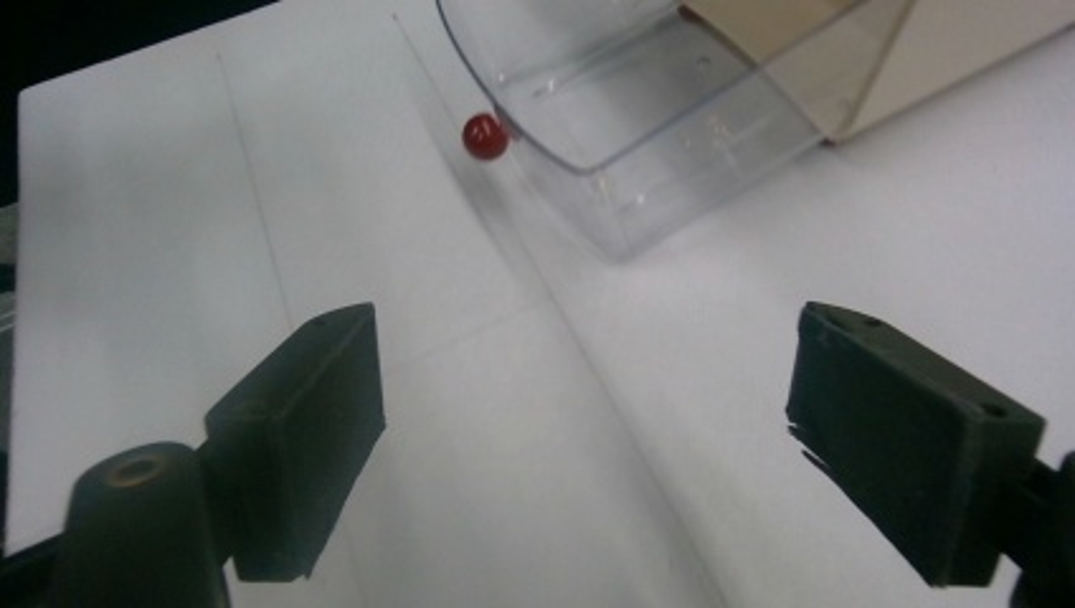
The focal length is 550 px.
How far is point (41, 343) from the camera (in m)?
0.22
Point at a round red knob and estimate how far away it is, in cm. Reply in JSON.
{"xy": [485, 138], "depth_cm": 19.9}
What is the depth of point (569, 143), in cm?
23.4
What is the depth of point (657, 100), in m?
0.24
